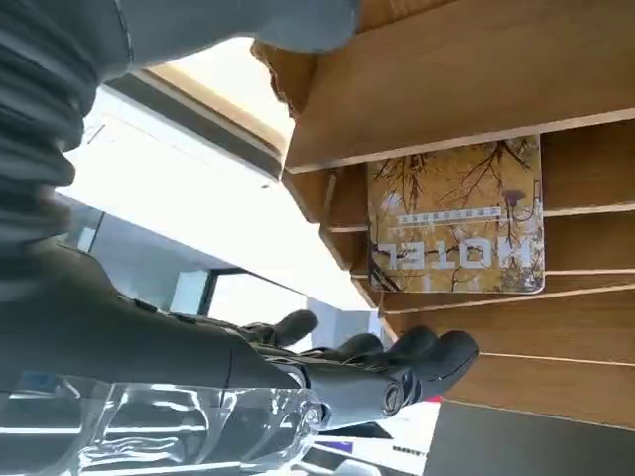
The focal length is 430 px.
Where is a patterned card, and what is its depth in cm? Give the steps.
Pixel: (455, 197)
Edges: (369, 218), (541, 214)
Size in the image = sqrt((541 - 369)^2 + (218 - 214)^2) = 172 px
Physical size: about 5.2 cm
Distance from the camera = focal length * physical size / size in the image = 430 * 5.2 / 172 = 13.0 cm
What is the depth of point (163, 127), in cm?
22.7
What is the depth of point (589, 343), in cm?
15.5
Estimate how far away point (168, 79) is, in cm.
23.0
